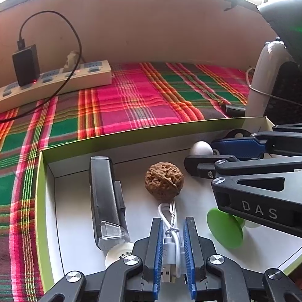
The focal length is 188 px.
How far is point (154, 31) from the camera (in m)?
0.33
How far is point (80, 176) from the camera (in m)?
0.15
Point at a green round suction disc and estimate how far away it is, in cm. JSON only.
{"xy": [225, 227], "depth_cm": 12.0}
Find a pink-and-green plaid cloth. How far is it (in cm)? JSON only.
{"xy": [124, 102], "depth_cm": 24.4}
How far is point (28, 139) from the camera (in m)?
0.18
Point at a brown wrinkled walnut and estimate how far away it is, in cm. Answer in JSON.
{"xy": [164, 182], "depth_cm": 13.6}
